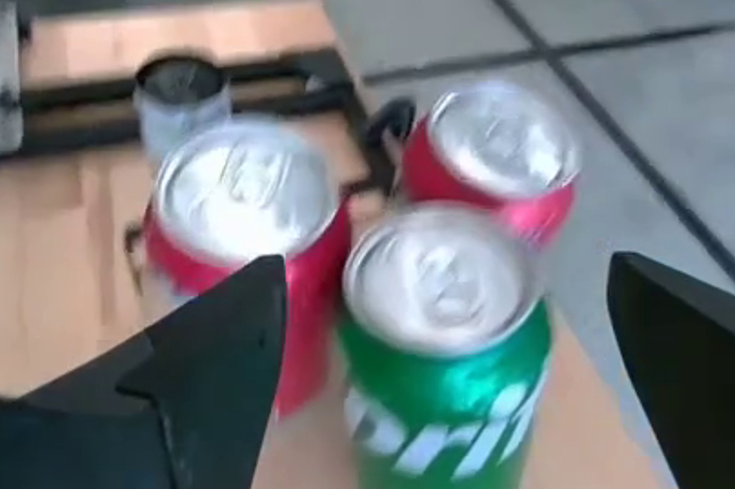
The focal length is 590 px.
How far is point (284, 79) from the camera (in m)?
0.590
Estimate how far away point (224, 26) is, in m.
0.633
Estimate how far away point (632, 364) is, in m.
0.097
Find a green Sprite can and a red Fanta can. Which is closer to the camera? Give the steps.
Green Sprite can: at (446, 322), depth: about 15.3 cm
Red Fanta can: at (490, 148), depth: about 20.0 cm
Compare the depths: 15.3 < 20.0
Closer: green Sprite can
